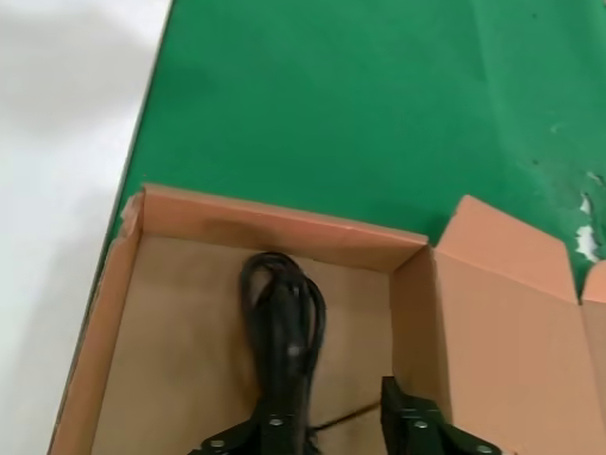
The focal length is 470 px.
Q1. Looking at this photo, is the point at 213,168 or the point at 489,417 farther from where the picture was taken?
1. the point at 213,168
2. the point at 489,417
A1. 1

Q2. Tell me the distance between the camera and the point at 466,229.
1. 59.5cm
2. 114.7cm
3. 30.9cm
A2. 3

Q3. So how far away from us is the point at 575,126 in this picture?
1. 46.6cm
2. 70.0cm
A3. 1

